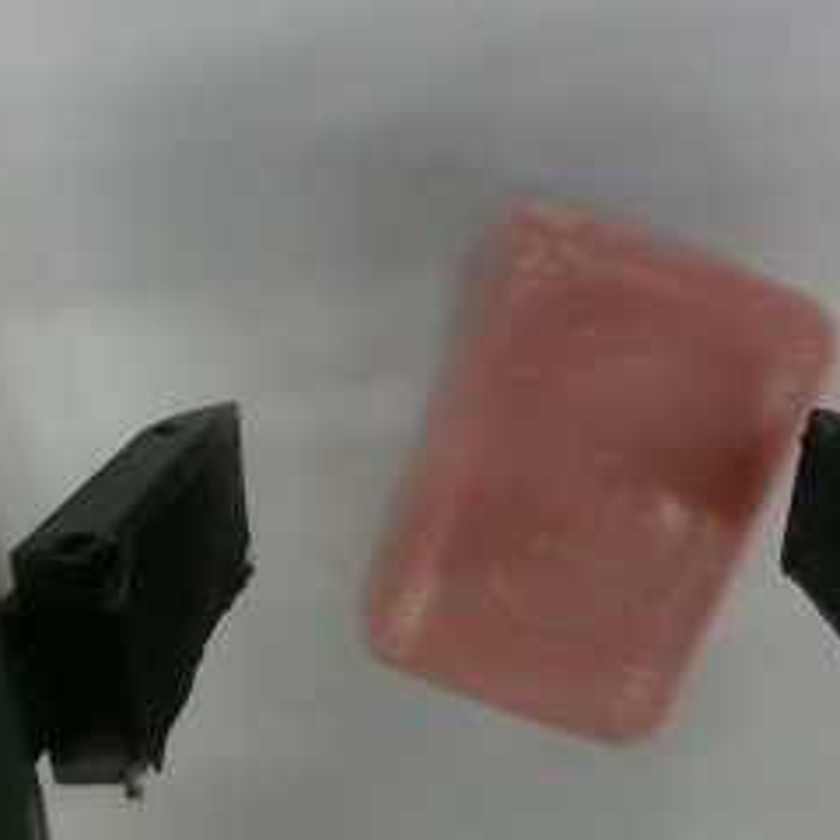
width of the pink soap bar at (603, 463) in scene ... 0.052 meters
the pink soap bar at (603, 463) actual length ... 0.077 meters
